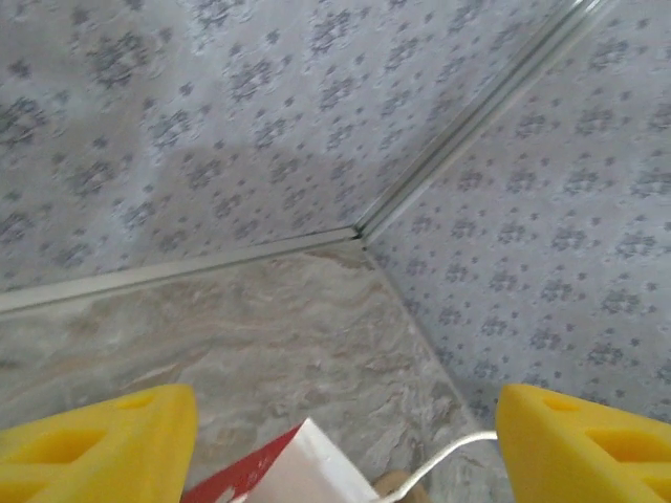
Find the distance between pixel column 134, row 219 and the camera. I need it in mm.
About 464 mm.
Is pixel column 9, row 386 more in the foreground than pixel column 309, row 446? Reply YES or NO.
NO.
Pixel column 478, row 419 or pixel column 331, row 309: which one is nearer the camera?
Pixel column 331, row 309.
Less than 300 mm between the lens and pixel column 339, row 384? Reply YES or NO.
NO.
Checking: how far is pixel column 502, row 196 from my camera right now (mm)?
About 690 mm.
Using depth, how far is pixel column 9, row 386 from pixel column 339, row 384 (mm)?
About 386 mm.
